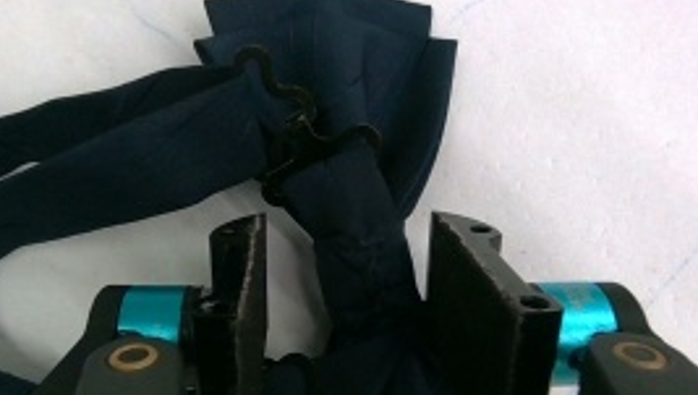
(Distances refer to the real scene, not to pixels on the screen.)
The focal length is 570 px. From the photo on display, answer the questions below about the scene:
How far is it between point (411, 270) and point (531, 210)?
0.046 m

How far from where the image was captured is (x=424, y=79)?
9.7cm

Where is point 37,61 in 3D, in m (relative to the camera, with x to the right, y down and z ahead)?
(-0.065, -0.029, 0.115)

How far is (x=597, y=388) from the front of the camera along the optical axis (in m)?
0.064

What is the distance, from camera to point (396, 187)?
0.096 meters

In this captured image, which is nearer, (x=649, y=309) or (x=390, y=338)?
(x=390, y=338)

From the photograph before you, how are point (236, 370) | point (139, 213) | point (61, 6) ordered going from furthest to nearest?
point (61, 6) > point (139, 213) > point (236, 370)

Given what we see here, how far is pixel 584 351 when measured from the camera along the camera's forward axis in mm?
73

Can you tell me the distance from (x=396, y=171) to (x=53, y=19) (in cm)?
8.1

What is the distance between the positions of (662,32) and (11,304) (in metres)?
0.153

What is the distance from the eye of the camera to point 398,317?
0.087 metres

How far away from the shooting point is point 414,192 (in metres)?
0.097

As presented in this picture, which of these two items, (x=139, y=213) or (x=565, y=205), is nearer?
(x=139, y=213)

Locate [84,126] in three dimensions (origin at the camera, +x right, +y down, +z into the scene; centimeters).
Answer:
(-4.1, -1.1, 8.6)

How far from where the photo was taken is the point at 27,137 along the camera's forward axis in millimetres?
84

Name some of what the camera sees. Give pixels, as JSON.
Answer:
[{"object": "dark navy bow tie", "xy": [351, 98]}]

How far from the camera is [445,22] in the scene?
0.432 ft

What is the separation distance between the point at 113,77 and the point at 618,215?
0.367 ft
